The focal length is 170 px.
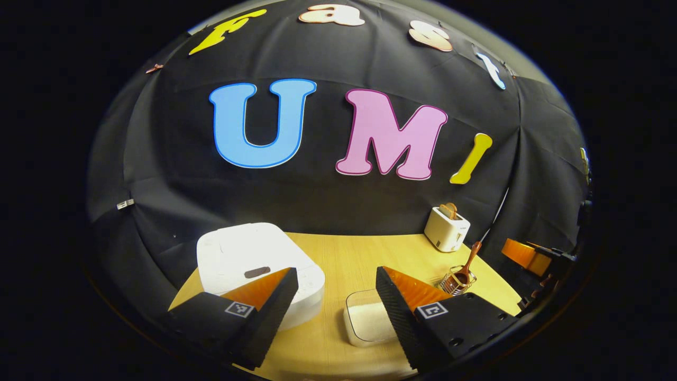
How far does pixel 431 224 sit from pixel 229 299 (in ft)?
2.703

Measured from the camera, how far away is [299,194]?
568 mm

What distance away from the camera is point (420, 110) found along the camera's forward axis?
42.4 cm

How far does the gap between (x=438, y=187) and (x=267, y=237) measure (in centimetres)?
64.7

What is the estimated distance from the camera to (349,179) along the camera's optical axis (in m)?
0.552

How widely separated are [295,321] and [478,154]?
88.2 centimetres

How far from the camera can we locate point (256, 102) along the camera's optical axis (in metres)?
0.378

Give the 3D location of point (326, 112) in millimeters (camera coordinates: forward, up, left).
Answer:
(425, 265, 32)

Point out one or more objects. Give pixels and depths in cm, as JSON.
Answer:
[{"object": "wooden counter", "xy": [338, 254], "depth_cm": 60.8}]

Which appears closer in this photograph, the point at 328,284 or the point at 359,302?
the point at 359,302

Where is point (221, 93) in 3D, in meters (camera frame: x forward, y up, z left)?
(0.333, 0.357, 0.358)

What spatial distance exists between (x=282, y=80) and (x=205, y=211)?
0.643 meters

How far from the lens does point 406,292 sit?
9.2 centimetres

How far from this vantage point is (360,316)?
32.2cm

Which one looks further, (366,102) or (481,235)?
(481,235)

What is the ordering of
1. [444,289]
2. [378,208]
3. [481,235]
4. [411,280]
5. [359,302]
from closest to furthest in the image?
[411,280] → [359,302] → [444,289] → [378,208] → [481,235]

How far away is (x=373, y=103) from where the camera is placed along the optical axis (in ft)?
1.352

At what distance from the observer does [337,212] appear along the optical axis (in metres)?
0.634
